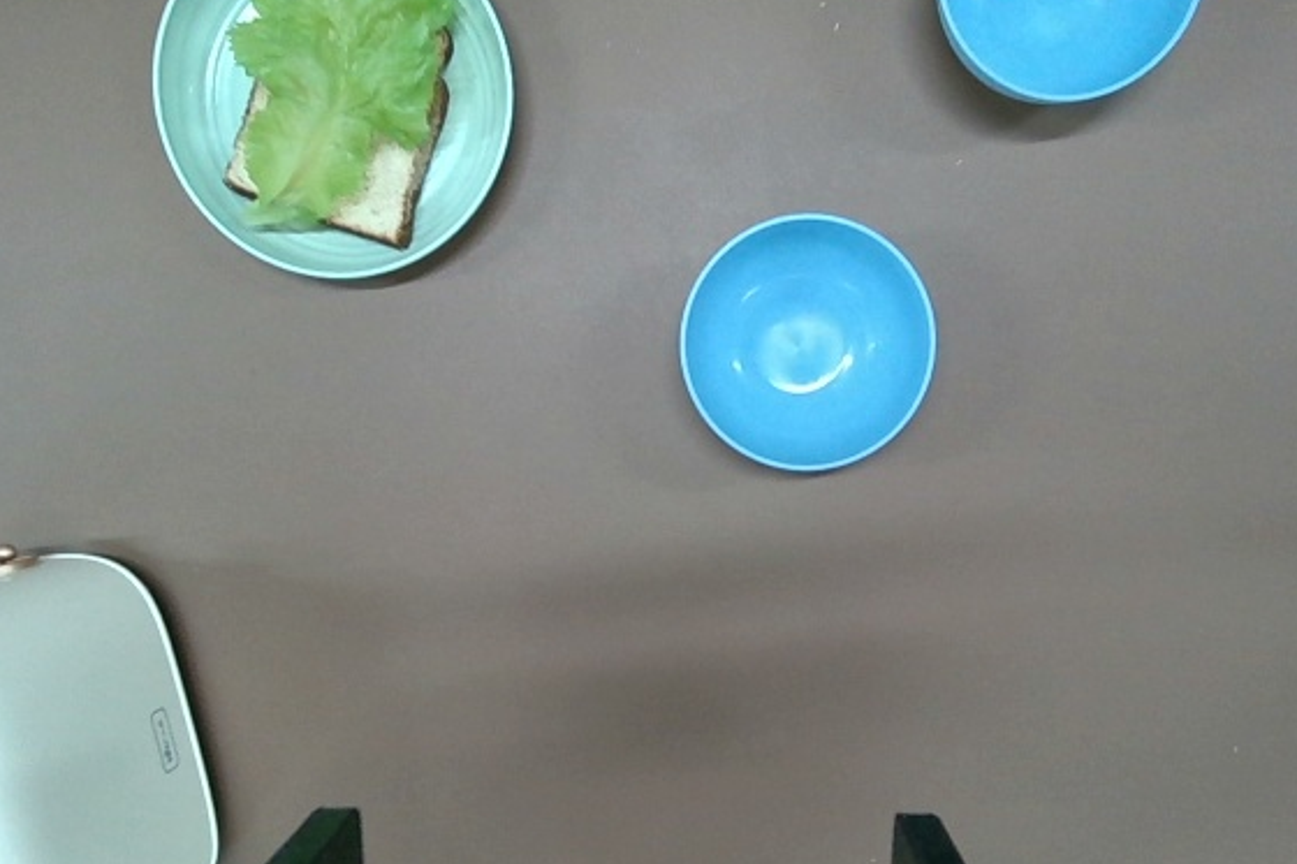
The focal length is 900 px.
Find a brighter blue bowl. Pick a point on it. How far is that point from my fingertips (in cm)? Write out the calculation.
Where the fingertips would meet: pixel (631, 833), depth ≈ 16.4 cm
Brighter blue bowl: pixel (1059, 15), depth ≈ 49.0 cm
Forward = object depth - fingertip depth = 49.0 - 16.4 = 32.6 cm
Right of the fingertips ≈ 21.5 cm
Down from the fingertips ≈ -32.6 cm
Total distance = sqrt(forward^2 + right^2 + down^2) = sqrt(32.6^2 + 21.5^2 + (-32.6)^2) = 50.9 cm
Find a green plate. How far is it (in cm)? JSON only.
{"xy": [200, 84], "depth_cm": 50.3}
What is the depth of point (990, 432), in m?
0.53
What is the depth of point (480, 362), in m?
0.53
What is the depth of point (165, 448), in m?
0.54
